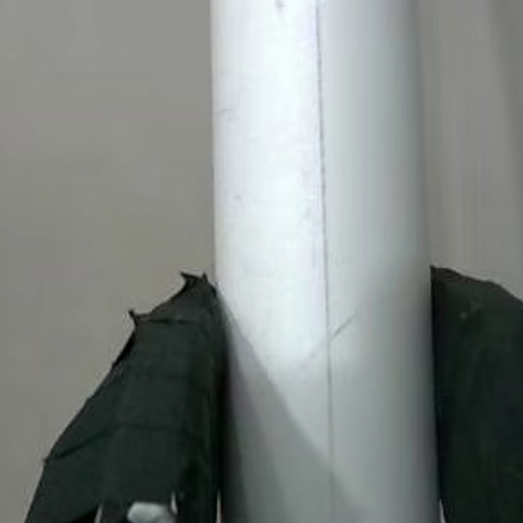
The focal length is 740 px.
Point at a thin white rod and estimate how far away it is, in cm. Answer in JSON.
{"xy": [323, 257], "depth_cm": 8.5}
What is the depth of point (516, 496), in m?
0.066
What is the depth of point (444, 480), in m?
0.083
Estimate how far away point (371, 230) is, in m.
0.087
